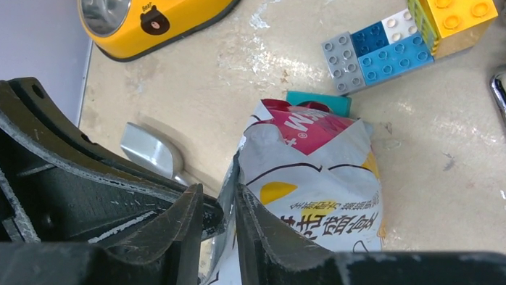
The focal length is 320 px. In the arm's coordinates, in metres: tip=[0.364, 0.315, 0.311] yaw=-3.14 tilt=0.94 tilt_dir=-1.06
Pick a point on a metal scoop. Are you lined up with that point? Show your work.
Metal scoop: at (151, 151)
Spot straight below the gripper: (346, 168)
Gap right in the picture ≈ -0.315 m
Gap up in the picture ≈ 0.016 m
Picture right, in the arm's axes = (cos(yaw), sin(yaw)) = (cos(-3.14), sin(-3.14)) = (-1.000, -0.002)
Picture up, in the arm's axes = (-sin(yaw), cos(yaw)) = (0.002, -1.000)
Move = gap right × picture right + gap up × picture up = -0.315 × (-1.000, -0.002) + 0.016 × (0.002, -1.000) = (0.315, -0.015) m
Target = tip + move = (0.364, 0.315) + (0.315, -0.015) = (0.679, 0.300) m
Length of the move = √(0.315² + (-0.015)²) = 0.315 m
Lined up (within 0.02 m)? 0.315 ≥ 0.02, so no
